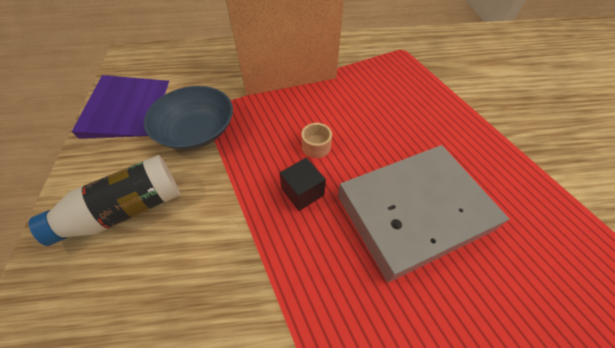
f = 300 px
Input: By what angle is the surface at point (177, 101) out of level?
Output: Roughly 56 deg.
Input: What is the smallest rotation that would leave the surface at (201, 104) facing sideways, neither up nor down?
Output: Roughly 44 deg.
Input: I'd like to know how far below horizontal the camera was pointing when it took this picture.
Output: Roughly 55 deg.
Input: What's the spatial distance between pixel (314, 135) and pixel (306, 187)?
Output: Roughly 3.8 inches.
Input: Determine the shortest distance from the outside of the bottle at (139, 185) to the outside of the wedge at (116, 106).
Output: Roughly 2.8 inches.
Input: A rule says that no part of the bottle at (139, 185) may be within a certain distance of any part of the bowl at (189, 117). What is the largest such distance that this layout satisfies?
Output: Roughly 0.6 inches.
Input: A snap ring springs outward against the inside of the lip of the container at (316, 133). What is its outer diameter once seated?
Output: Roughly 1.1 inches.
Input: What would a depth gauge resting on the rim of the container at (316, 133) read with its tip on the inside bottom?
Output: Roughly 0.7 inches.
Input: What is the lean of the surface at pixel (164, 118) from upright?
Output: Roughly 42 deg.
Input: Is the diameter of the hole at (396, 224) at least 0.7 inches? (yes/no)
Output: No.
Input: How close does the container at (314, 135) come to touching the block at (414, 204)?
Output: Roughly 2.1 inches.
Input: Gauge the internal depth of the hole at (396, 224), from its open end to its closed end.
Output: Roughly 0.4 inches.
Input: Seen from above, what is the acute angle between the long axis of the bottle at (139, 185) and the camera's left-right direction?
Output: Roughly 32 deg.
